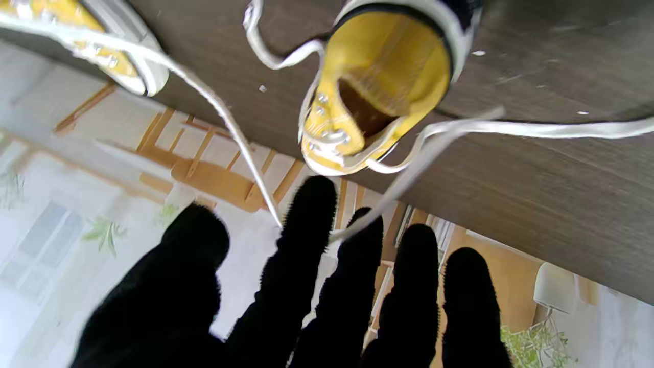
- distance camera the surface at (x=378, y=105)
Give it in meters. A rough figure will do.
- 0.11 m
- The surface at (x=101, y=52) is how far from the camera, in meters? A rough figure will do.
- 0.24 m
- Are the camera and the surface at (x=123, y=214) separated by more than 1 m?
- no
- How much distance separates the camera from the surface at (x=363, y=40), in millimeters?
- 109 mm
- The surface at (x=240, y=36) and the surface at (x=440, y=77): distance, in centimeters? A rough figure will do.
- 17 cm
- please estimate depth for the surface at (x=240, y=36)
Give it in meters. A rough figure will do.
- 0.22 m
